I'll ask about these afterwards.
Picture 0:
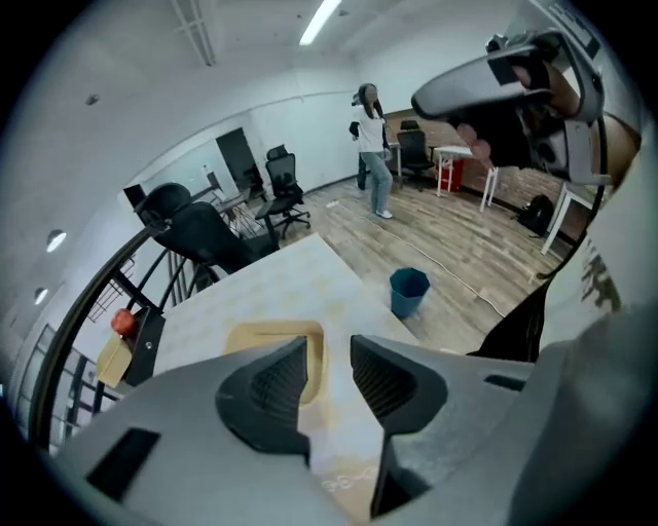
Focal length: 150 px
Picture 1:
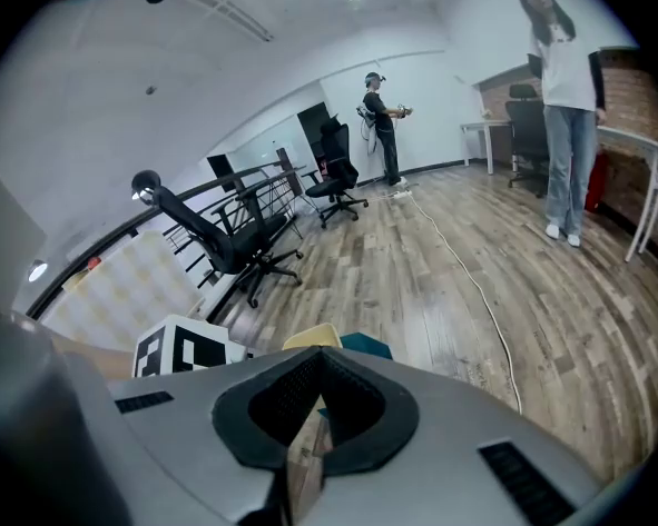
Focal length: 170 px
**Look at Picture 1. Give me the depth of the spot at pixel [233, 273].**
about 1.04m

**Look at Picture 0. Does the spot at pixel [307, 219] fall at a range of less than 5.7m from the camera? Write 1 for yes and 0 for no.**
1

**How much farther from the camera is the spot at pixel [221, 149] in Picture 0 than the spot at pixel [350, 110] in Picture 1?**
1.04m

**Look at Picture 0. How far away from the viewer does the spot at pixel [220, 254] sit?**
about 0.79m

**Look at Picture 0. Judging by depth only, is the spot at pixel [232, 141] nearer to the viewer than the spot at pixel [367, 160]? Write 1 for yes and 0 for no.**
0

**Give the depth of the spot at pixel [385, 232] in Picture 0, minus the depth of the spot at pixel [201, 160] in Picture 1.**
-1.57m

